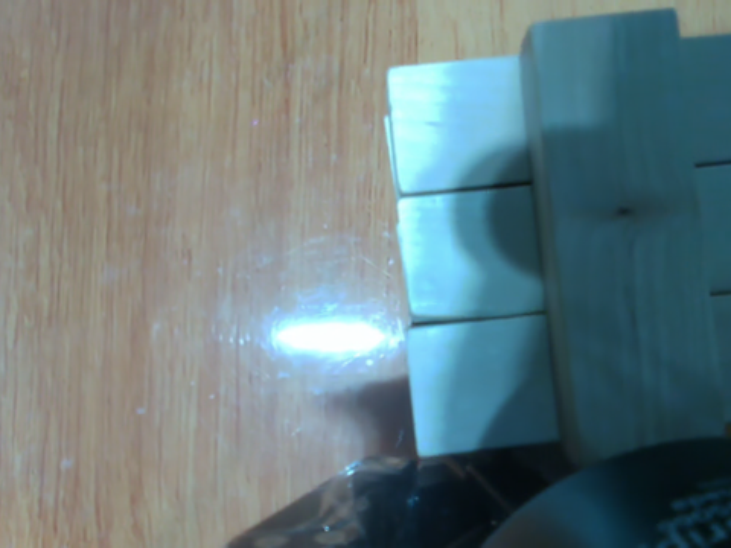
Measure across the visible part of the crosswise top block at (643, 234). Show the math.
True size ≈ 2.7 cm
Endpoints: (541, 245), (701, 228)
Size in pixels = √((701 − 541)² + (245 − 228)²) = 161 px
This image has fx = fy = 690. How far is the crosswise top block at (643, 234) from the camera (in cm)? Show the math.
Distance from the camera = focal length × true size ÷ size in pixels = 690 × 2.7 ÷ 161 = 11.6 cm
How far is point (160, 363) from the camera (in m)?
0.243
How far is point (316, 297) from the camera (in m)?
0.245
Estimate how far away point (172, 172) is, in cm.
24.4
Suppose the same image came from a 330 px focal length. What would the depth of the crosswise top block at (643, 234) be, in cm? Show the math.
Distance from the camera = focal length × true size ÷ size in pixels = 330 × 2.7 ÷ 161 = 5.5 cm
